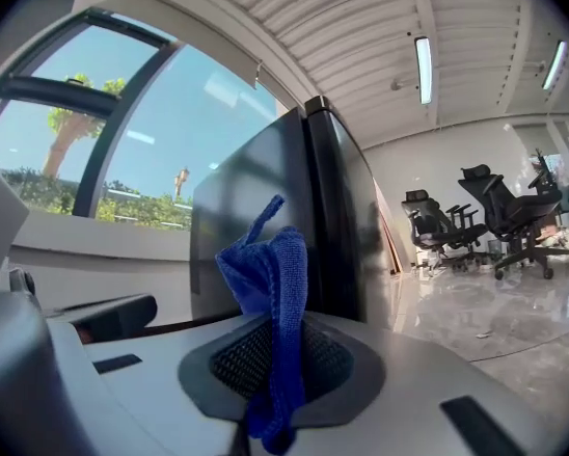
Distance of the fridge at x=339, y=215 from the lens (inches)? The estimated depth of the fridge at x=339, y=215 from the camera is 5.4 inches.
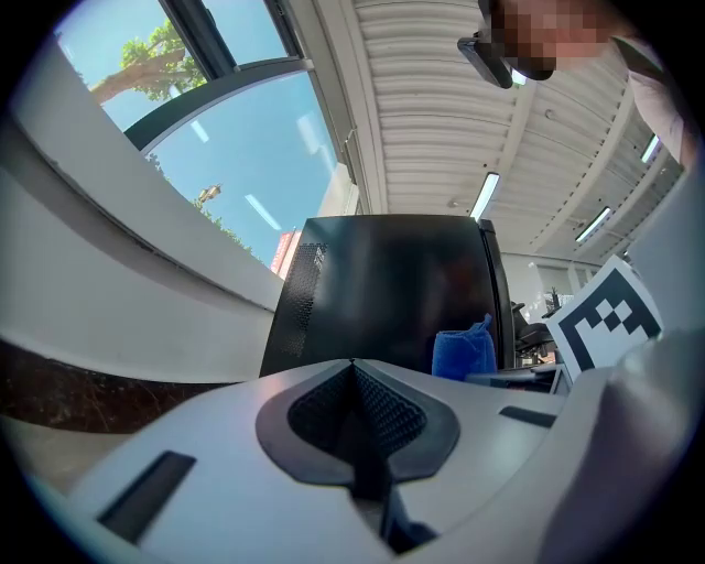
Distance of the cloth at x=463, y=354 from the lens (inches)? The estimated depth of the cloth at x=463, y=354 from the camera is 6.3 inches.
